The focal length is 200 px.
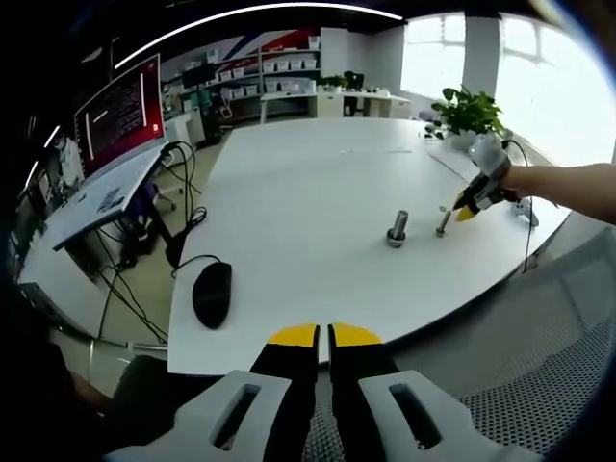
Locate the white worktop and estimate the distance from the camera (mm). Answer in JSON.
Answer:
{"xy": [308, 183], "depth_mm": 521}

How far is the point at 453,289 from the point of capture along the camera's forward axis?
0.281 m

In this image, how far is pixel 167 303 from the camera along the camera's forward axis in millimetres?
1125

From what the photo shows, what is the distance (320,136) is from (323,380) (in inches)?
34.55

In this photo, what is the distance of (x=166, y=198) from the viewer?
6.649 feet

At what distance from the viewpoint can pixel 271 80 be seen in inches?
167.21

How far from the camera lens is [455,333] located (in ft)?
0.765

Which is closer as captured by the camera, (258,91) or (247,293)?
(247,293)

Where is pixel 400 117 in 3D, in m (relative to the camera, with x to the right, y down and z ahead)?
(1.447, -2.054, 2.971)

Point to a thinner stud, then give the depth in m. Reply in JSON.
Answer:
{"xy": [444, 222], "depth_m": 0.364}

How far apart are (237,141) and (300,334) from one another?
996 millimetres

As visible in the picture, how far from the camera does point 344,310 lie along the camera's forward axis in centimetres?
27.2

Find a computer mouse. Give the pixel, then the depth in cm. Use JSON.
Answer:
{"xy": [212, 295], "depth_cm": 25.5}

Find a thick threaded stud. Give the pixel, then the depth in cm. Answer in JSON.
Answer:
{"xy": [397, 229], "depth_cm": 33.9}

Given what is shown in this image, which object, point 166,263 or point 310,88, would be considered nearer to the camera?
point 166,263

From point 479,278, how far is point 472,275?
0.019 m

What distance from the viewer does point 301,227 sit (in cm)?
39.8

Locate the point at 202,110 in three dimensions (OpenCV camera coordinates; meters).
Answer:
(-2.395, -2.548, 3.108)

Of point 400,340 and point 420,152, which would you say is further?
point 420,152

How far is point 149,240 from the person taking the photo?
4.997ft

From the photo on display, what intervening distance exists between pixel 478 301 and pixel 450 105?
1.070 meters
